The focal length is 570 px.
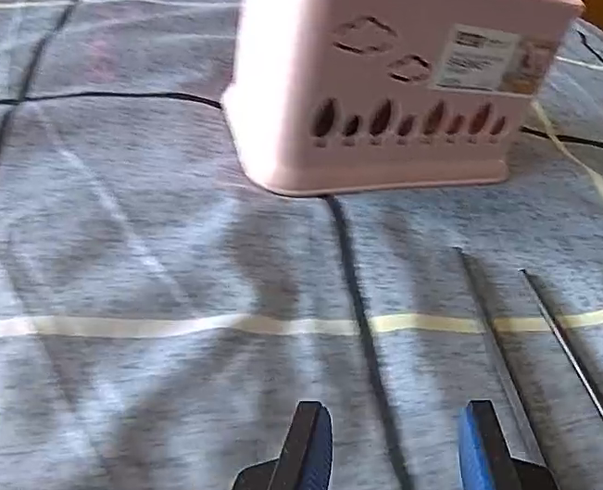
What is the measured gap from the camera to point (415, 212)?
26.3 centimetres

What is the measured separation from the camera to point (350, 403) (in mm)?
186

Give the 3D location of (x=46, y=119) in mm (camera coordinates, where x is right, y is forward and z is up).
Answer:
(-135, 272, 65)

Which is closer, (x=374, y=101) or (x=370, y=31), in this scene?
(x=370, y=31)

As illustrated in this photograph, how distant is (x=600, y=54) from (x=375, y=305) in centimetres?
46.7

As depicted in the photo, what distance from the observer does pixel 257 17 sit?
0.26 m

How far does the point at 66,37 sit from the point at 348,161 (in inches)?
8.63

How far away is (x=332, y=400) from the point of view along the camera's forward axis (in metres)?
0.18

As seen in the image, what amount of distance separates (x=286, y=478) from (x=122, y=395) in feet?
0.32

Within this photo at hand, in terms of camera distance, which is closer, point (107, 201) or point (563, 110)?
point (107, 201)

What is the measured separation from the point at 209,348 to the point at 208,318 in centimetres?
1.3

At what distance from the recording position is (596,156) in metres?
0.34

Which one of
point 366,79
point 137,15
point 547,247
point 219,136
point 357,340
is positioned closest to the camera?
point 357,340

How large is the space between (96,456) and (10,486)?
0.099 feet

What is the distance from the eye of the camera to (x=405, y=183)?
27.9cm

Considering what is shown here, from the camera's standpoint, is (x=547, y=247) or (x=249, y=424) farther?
(x=547, y=247)

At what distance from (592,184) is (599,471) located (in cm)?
19.3

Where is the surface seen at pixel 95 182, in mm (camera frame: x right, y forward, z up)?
(-92, 242, 28)

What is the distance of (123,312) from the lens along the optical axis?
0.20 m

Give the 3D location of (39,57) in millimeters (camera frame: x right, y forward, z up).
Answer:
(-168, 317, 116)

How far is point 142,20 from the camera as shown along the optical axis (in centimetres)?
36.7

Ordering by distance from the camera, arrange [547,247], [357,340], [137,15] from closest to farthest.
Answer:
[357,340]
[547,247]
[137,15]

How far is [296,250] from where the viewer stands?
232mm
